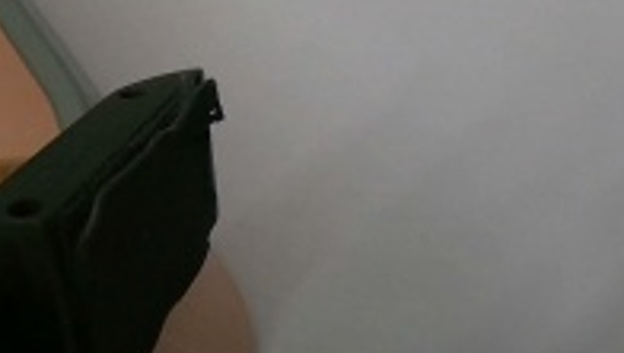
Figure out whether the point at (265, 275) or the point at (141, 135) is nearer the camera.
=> The point at (141, 135), by the look of it.
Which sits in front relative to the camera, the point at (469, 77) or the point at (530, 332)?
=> The closer one is the point at (530, 332).
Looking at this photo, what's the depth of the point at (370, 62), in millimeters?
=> Estimated at 205 millimetres.
